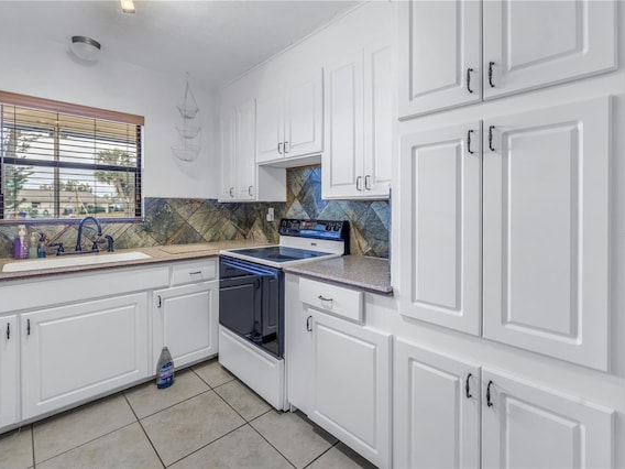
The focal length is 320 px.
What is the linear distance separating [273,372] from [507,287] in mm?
1481

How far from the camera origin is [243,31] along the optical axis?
7.27 feet

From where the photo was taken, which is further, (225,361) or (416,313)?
(225,361)

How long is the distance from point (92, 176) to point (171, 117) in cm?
86

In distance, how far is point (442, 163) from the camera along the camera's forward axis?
124 centimetres

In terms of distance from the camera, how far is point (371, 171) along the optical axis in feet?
6.22

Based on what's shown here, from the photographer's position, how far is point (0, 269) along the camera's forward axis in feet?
6.20

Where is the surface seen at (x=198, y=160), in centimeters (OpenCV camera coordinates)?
(-112, -73, 319)

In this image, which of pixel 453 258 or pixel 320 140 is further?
pixel 320 140

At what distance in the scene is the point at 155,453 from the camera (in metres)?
1.70

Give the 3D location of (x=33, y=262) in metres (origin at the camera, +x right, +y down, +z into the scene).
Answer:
(-1.86, 0.19, 2.16)

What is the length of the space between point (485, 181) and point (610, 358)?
0.62 metres

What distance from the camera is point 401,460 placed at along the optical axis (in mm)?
1426

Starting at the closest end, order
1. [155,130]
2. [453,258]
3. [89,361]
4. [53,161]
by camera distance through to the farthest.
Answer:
[453,258]
[89,361]
[53,161]
[155,130]

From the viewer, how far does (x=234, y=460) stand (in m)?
1.66

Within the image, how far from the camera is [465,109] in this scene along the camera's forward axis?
1193 mm

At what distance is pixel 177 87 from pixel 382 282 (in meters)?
2.68

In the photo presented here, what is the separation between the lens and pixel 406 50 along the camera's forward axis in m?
1.34

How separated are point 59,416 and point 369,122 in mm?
2579

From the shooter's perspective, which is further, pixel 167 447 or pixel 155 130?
pixel 155 130

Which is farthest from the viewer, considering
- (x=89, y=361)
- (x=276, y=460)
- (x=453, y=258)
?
(x=89, y=361)

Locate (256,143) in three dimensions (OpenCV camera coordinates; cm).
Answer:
(-47, -76, 272)

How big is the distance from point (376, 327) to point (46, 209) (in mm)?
2555
